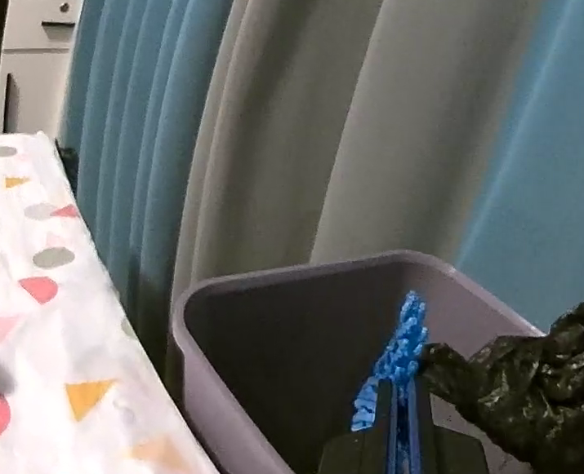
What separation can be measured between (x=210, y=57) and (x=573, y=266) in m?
0.400

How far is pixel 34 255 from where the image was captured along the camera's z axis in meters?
0.336

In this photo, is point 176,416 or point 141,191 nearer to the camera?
point 176,416

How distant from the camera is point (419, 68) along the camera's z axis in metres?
0.341

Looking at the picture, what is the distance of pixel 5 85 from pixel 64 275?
1.103 m

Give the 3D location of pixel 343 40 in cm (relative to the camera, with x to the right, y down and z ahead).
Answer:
(3.7, -16.5, 39.5)

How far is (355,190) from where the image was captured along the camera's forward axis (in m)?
0.397

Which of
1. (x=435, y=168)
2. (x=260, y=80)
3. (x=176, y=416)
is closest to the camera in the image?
(x=176, y=416)

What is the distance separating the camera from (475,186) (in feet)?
1.201

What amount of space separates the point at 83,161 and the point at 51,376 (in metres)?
0.863

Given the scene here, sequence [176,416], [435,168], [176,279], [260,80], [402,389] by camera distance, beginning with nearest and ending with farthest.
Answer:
[402,389] → [176,416] → [435,168] → [260,80] → [176,279]

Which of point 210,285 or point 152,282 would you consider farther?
point 152,282

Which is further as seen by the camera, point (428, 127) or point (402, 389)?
point (428, 127)

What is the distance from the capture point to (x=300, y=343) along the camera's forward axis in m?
0.341

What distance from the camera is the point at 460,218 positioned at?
1.246ft

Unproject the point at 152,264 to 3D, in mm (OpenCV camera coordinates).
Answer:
(-181, 33, 624)

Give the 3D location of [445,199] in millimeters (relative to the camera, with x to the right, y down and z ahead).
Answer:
(120, -31, 378)

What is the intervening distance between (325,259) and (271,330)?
0.129 meters

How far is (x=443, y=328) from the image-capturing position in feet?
1.244

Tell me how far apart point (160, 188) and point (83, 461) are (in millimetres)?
408

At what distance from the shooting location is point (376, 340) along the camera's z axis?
402 millimetres

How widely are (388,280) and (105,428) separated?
238 mm

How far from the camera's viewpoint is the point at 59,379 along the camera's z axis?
0.242 metres
